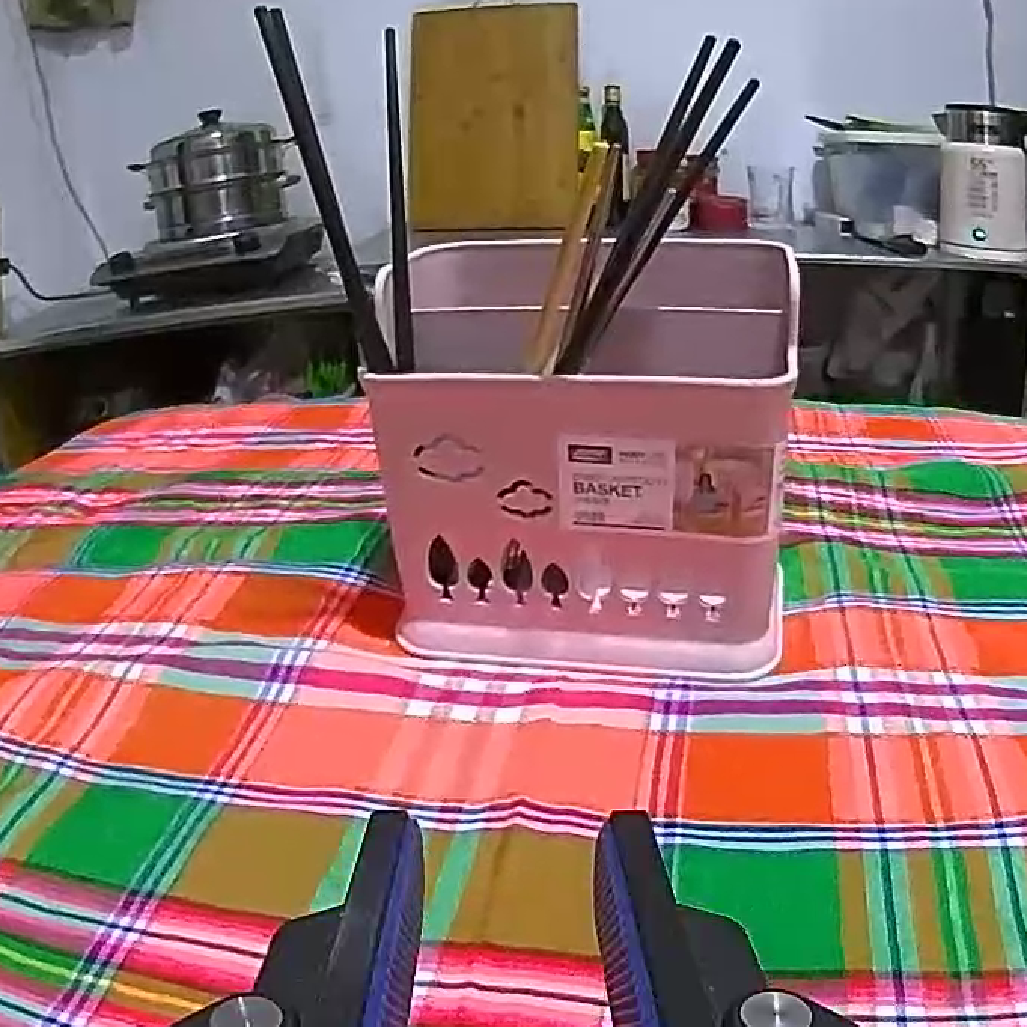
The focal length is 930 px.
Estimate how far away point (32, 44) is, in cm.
134.0
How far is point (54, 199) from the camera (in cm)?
149.6
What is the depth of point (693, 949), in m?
0.090
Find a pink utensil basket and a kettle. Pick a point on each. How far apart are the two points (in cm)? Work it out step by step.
Pink utensil basket: at (595, 518), depth ≈ 30.8 cm
Kettle: at (988, 164), depth ≈ 109.0 cm
Offset in the image plane ≈ 90.5 cm
Depth offset = 109.0 - 30.8 = 78.2 cm
Distance = √(offset in the image plane² + depth offset²) = √(90.5² + 78.2²) = 119.6 cm
